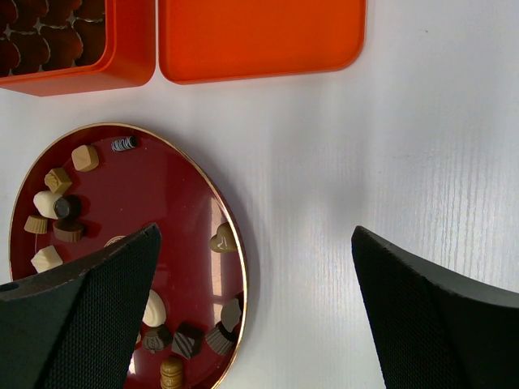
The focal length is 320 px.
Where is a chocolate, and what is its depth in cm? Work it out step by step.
Location: (157, 339)
Endpoints: (145, 348), (168, 330)
Span in the image = √((168 − 145)² + (348 − 330)²) = 29 px
Actual span ≈ 2.8 cm
Distance = focal length × actual span ÷ span in the image = 320 × 2.8 ÷ 29 = 30.9 cm
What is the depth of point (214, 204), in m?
0.295
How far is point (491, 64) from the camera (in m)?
0.219
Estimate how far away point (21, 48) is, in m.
0.313
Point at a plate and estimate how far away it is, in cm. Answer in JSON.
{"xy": [143, 185], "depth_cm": 32.4}
